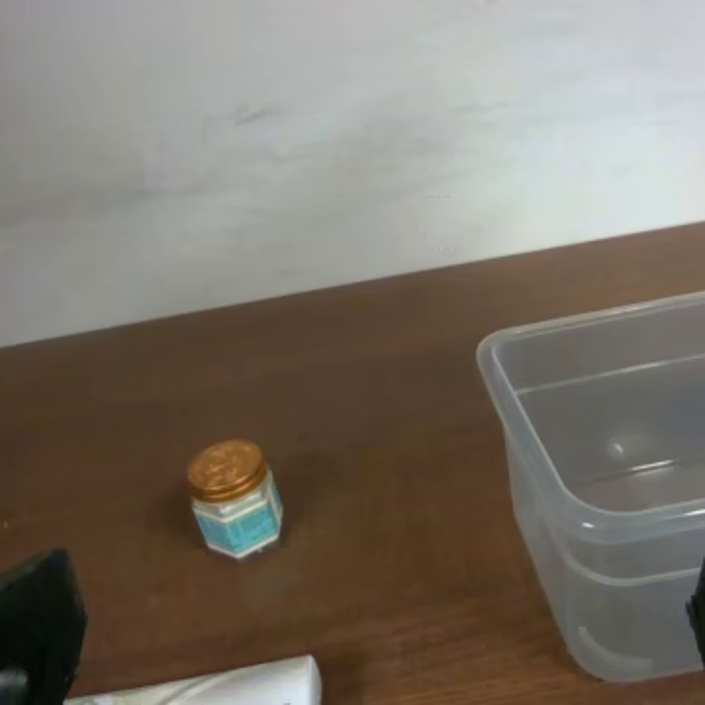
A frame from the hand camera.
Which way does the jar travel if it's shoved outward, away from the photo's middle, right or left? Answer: left
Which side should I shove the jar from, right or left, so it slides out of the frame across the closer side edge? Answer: right
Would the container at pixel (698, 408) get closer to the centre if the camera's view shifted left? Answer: no
